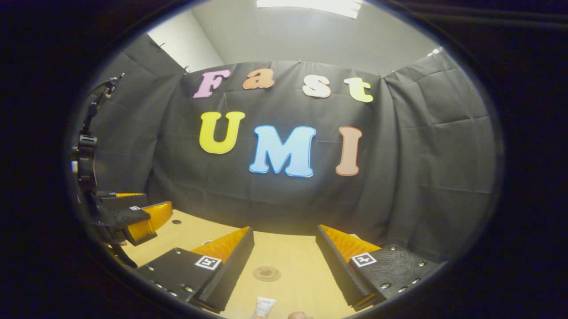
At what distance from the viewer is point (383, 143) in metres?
0.747

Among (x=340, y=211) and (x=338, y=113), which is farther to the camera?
(x=338, y=113)

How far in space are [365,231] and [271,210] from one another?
592 millimetres

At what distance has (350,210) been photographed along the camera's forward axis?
73.6cm

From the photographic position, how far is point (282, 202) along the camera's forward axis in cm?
74.6

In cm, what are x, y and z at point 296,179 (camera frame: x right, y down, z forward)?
(6.2, 9.7, 76.2)

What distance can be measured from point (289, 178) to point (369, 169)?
48.9 centimetres

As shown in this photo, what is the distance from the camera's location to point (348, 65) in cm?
104.5

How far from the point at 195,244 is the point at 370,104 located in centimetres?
141.4

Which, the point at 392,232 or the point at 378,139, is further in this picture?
the point at 378,139

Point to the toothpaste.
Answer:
(264, 306)

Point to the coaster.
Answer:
[266,273]

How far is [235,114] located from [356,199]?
950 millimetres

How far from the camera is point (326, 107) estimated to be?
0.843 meters

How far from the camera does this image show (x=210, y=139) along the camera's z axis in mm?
806

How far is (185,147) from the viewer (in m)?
0.794

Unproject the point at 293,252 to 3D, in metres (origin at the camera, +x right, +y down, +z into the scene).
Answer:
(0.035, 0.421, 0.483)

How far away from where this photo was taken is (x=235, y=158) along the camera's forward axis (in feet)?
2.635

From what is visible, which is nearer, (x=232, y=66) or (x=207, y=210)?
(x=207, y=210)
